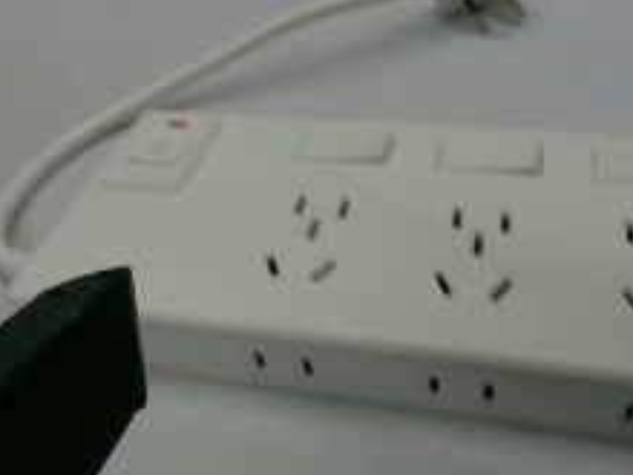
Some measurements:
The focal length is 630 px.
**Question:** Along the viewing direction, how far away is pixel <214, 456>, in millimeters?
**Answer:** 154 millimeters

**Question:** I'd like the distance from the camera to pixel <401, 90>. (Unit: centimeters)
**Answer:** 25.6 centimeters

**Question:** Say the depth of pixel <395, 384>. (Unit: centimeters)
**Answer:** 14.9 centimeters

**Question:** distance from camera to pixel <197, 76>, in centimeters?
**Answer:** 26.3 centimeters

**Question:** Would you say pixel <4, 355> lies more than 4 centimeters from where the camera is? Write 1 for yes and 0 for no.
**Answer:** 1

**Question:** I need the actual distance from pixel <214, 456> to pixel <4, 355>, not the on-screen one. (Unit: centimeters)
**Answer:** 9.4 centimeters

